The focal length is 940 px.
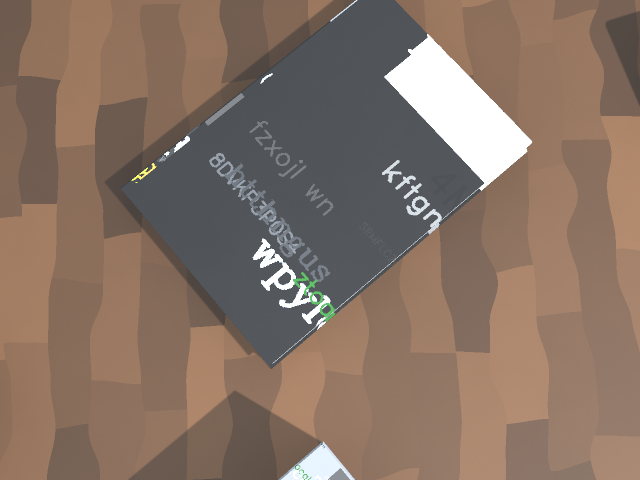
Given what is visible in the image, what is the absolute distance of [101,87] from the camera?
19.72 inches

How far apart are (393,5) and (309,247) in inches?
5.41

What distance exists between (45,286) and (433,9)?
0.251 meters

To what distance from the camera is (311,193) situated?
0.468 m

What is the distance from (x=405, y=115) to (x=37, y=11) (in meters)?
0.211

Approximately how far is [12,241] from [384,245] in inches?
7.53

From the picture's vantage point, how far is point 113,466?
45.3 centimetres

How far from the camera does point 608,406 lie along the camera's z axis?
452 millimetres

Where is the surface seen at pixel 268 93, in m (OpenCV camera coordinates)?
(-0.027, -0.075, 0.482)

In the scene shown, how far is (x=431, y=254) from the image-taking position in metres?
0.473

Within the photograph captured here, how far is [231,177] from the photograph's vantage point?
18.57 inches

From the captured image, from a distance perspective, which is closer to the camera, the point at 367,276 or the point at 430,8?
the point at 367,276

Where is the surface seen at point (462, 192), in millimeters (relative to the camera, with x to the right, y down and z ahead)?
(71, -24, 466)

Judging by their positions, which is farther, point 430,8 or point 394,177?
point 430,8

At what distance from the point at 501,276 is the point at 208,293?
146 millimetres

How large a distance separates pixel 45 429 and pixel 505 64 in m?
0.300

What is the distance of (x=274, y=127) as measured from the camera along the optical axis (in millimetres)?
477

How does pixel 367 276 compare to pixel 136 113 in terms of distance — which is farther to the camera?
pixel 136 113

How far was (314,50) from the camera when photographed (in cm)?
48.7

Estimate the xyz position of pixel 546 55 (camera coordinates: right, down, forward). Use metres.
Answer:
(0.120, -0.098, 0.497)

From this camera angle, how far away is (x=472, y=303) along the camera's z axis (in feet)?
1.529
